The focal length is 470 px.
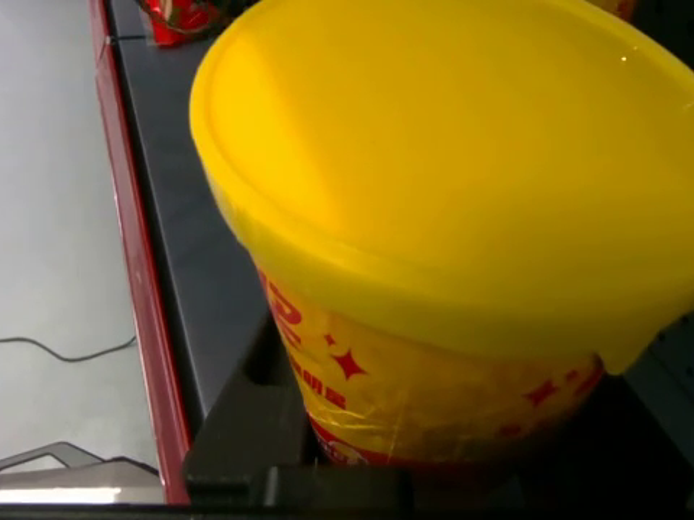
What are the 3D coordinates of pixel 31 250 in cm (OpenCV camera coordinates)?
(-84.0, -2.5, 130.9)

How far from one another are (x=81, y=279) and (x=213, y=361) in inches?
46.14

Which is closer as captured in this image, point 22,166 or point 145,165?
point 145,165

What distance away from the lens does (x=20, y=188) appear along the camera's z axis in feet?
4.63

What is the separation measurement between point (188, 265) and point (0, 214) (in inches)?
53.92

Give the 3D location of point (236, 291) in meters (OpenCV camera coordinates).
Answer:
(-0.067, 0.019, 0.297)

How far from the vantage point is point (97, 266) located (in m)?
1.29

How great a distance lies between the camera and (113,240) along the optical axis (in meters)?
1.33

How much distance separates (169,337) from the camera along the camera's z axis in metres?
0.27

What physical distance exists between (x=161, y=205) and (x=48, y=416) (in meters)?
1.01

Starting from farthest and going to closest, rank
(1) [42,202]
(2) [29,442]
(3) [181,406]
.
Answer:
(1) [42,202], (2) [29,442], (3) [181,406]

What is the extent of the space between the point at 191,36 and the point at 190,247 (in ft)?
0.91

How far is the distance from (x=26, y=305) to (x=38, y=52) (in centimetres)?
100.5

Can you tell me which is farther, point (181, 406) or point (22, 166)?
point (22, 166)

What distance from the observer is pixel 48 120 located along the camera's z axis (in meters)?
1.55

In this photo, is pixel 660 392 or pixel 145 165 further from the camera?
pixel 145 165

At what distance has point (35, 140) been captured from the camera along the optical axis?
1.50m

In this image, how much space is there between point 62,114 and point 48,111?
49mm

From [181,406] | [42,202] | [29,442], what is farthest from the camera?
[42,202]

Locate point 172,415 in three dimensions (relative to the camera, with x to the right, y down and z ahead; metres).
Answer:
(-0.088, 0.079, 0.247)

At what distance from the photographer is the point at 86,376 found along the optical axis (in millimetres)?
1141

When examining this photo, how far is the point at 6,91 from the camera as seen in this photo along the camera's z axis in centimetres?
160.8

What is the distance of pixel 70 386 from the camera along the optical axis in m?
1.13
